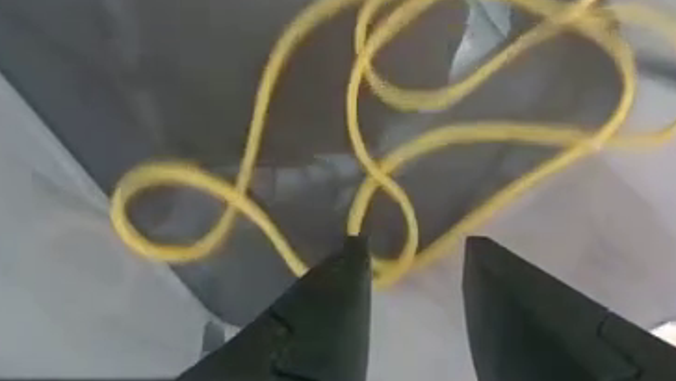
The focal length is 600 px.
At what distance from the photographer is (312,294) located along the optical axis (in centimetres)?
8.1

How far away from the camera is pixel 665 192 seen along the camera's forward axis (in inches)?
6.29

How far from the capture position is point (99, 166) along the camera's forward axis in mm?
132

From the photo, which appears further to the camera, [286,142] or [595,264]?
[595,264]

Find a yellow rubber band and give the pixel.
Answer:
(403, 112)

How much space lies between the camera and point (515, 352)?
80mm

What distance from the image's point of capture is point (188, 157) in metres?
0.134

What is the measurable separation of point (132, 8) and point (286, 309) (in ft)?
0.249

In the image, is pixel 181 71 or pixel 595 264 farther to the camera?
pixel 595 264

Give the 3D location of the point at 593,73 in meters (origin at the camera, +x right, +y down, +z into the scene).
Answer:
(0.062, -0.028, 0.142)

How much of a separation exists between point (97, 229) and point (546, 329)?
0.338 ft

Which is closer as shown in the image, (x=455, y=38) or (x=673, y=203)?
(x=455, y=38)

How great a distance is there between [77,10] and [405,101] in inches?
2.81

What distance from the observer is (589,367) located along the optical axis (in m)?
0.062

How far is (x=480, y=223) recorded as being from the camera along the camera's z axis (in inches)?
6.03

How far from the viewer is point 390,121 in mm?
139

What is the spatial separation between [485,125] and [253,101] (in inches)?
2.17

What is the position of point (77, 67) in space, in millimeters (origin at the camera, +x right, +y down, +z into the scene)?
(-53, -25, 123)
